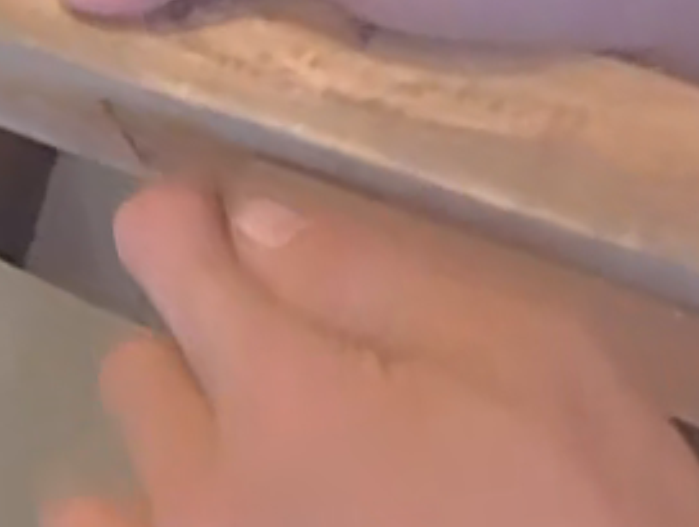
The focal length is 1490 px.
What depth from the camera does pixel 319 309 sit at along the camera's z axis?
0.825ft

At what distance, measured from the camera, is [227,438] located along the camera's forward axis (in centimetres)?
24.0

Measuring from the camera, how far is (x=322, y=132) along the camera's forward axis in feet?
0.890

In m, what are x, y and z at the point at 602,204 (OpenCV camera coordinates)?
(0.043, -0.010, 0.257)

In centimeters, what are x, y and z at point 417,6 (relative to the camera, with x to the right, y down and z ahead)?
(1.2, -4.5, 26.3)

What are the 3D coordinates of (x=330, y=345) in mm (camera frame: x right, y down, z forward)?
(-3, 14, 248)

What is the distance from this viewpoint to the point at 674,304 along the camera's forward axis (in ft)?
0.866

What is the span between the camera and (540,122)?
0.264 meters

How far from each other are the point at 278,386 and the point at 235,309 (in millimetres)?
17

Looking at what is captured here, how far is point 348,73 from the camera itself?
0.905ft

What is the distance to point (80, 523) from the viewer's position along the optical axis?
276 mm

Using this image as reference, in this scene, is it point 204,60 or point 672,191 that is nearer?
point 672,191

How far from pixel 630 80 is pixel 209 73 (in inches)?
3.06

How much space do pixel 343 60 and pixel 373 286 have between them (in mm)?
49

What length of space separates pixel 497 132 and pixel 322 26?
4.0 cm

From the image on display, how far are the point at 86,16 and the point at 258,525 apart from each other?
0.110 meters

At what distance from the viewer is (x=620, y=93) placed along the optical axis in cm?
26.3

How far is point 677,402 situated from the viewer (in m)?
0.256

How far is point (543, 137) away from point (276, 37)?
0.055m
